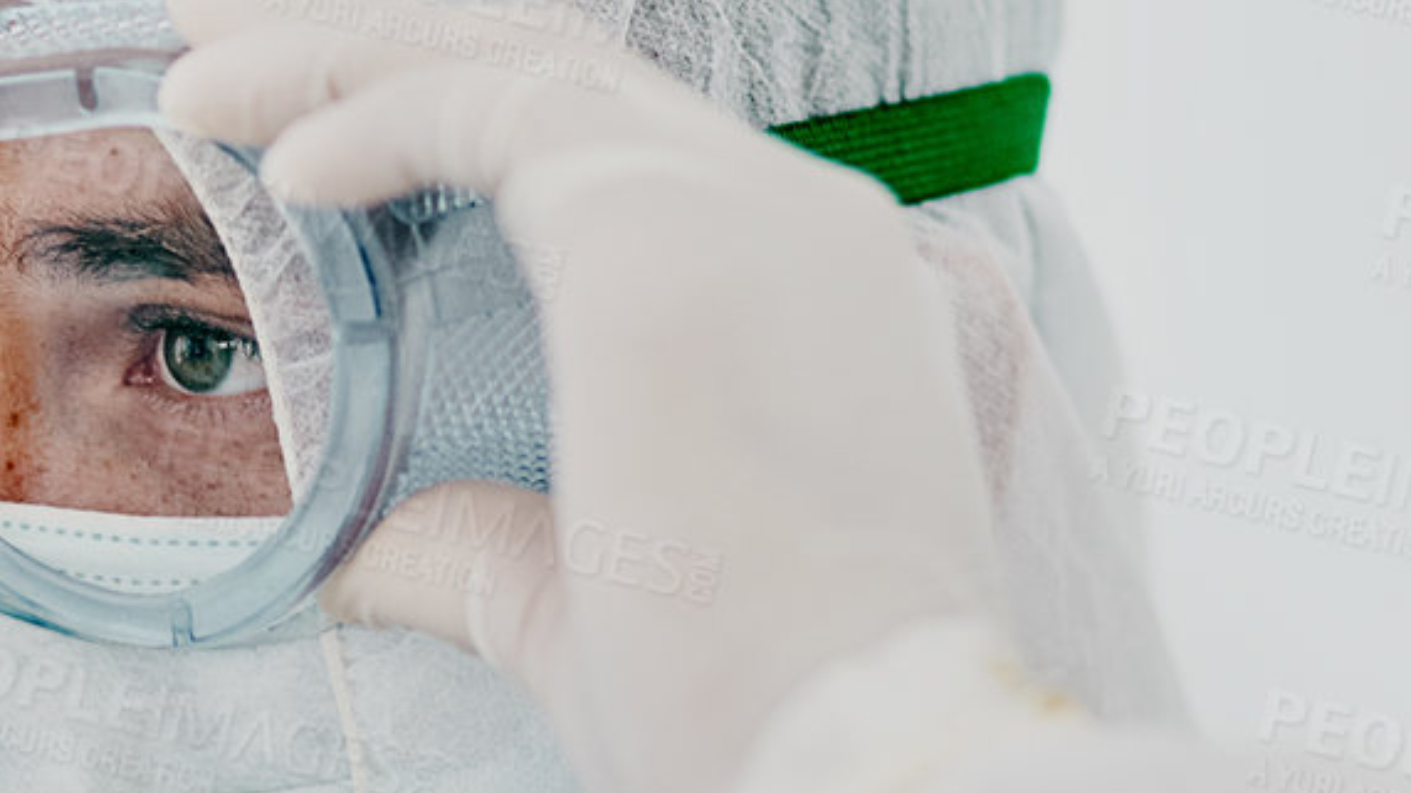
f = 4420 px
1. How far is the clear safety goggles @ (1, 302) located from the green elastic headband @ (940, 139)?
Approx. 13.1 cm
